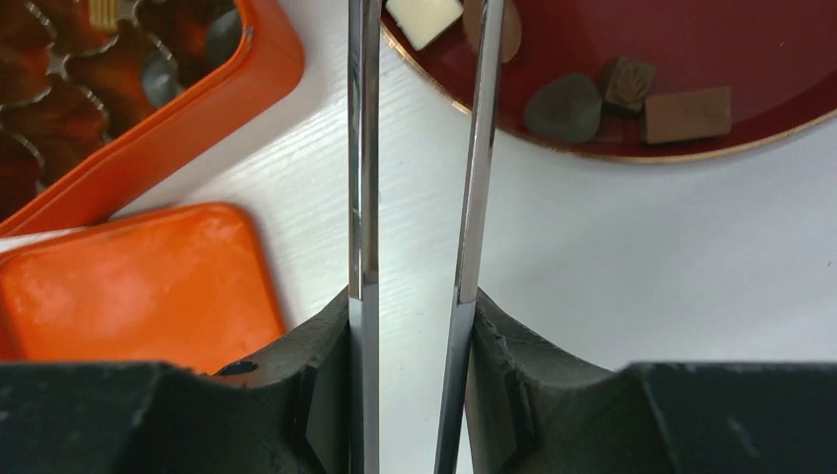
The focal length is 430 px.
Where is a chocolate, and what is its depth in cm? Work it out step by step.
Pixel: (687, 116)
Opposite edges: (642, 121), (729, 110)
Size in pixels = sqrt((729 - 642)^2 + (121 - 110)^2) = 88 px
Actual size: about 3.8 cm
Depth = focal length * actual size / size in pixels = 430 * 3.8 / 88 = 18.6 cm
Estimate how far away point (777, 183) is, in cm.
21.0
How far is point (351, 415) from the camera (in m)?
0.103
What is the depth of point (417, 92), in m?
0.222
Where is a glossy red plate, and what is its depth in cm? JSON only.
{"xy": [748, 44], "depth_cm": 19.9}
